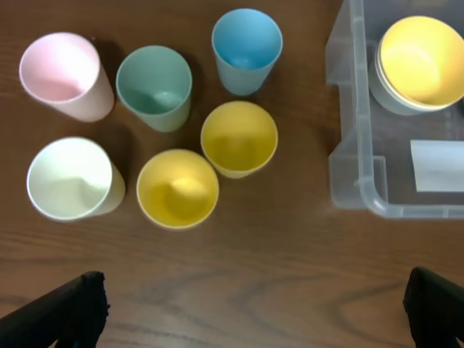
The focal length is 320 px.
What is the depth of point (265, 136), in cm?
35.2
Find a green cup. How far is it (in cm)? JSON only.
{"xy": [154, 76], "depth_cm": 36.5}
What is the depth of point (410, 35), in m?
0.397
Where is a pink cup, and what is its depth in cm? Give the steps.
Location: (64, 78)
Edges: (55, 108), (86, 40)
Size in the image = sqrt((86 - 55)^2 + (108 - 40)^2) = 75 px
Real size: about 7.7 cm
Depth = focal length * real size / size in the image = 320 * 7.7 / 75 = 32.9 cm
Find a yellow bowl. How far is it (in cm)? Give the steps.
Location: (240, 130)
Edges: (212, 111), (264, 163)
Size in the image = sqrt((264 - 212)^2 + (163 - 111)^2) = 74 px
Real size: about 8.1 cm
Depth = focal length * real size / size in the image = 320 * 8.1 / 74 = 35.0 cm
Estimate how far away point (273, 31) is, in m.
0.348
